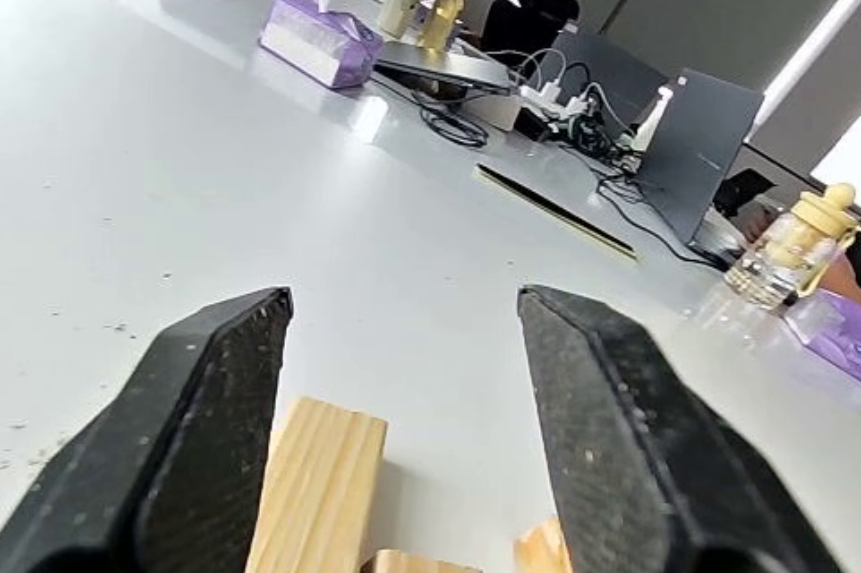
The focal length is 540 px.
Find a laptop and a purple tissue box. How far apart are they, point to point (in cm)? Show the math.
Laptop: at (681, 158), depth ≈ 92.2 cm
Purple tissue box: at (330, 47), depth ≈ 58.0 cm
Difference in the image plane ≈ 55.8 cm
Depth difference = 92.2 - 58.0 = 34.2 cm
Total distance = √(difference in the image plane² + depth difference²) = √(55.8² + 34.2²) = 65.4 cm
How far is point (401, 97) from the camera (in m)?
0.74
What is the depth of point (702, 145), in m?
0.86
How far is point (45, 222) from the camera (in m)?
0.22
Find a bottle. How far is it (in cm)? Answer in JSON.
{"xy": [788, 258], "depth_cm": 71.5}
